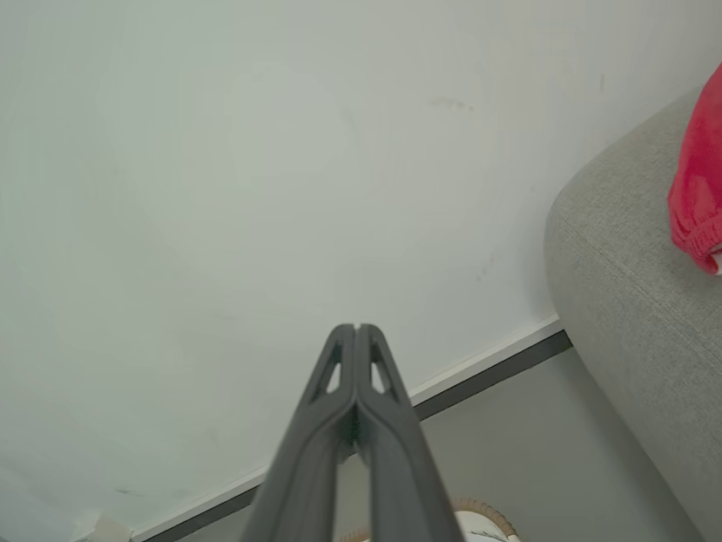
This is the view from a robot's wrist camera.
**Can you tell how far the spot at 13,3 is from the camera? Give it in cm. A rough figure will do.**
Roughly 46 cm.

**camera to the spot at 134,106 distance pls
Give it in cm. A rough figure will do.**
51 cm from the camera.

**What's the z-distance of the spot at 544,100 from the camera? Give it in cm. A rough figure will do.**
Its depth is about 53 cm.

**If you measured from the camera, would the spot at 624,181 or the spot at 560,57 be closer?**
It looks like the spot at 624,181 is nearer.

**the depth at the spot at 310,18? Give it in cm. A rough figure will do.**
48 cm or so.

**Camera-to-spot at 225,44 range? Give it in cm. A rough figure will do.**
49 cm, roughly.

